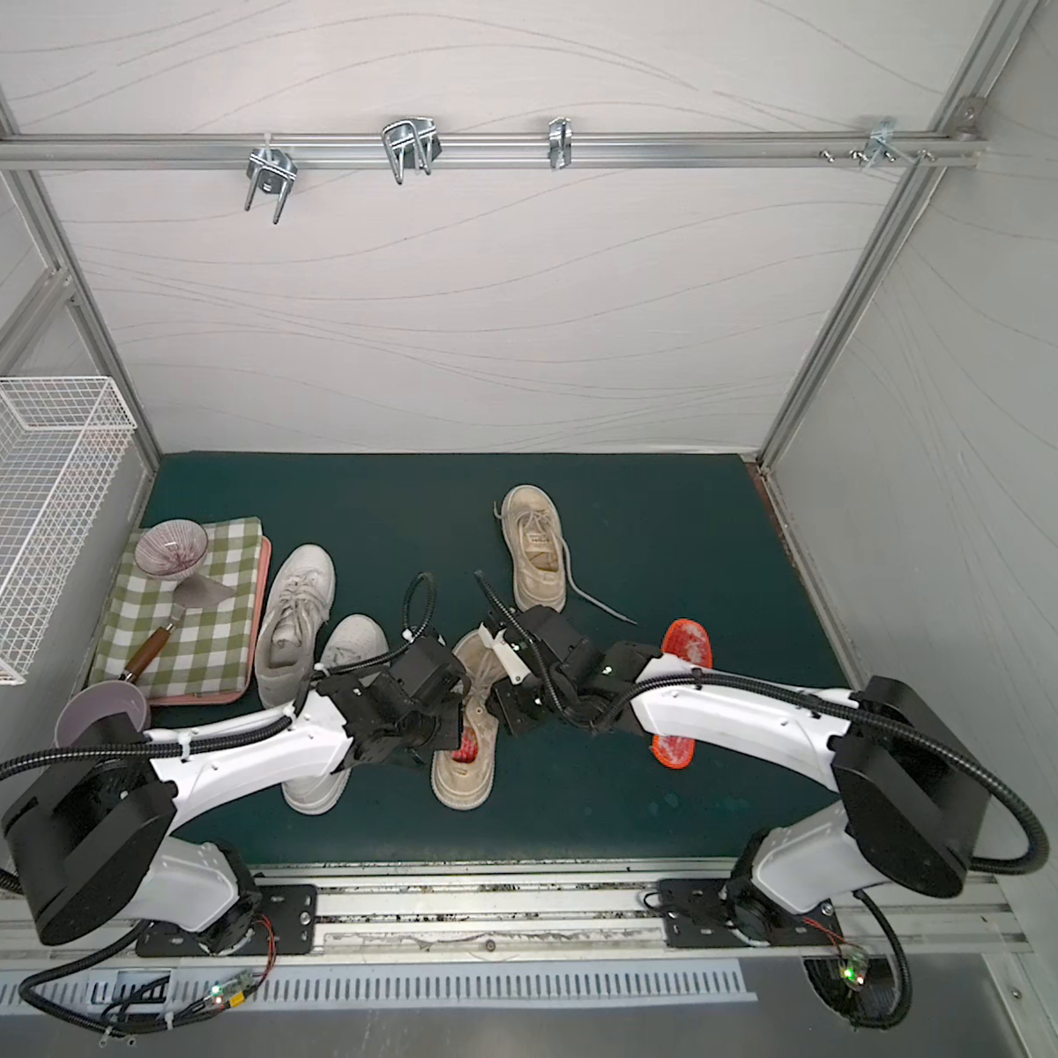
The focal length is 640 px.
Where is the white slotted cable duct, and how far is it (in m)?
(108, 995), 0.713 m
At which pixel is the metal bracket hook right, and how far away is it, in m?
(881, 139), 0.775 m
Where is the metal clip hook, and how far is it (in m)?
(560, 150), 0.790 m
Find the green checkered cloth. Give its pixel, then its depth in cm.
(211, 649), 97.6 cm
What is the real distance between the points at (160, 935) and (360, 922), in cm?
22.6
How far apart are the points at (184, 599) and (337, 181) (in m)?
0.653
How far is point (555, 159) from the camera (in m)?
0.795
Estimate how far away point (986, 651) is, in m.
0.778
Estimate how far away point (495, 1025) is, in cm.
69.8
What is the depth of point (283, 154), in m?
0.787
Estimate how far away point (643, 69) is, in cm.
77.2
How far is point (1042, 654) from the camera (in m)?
0.711
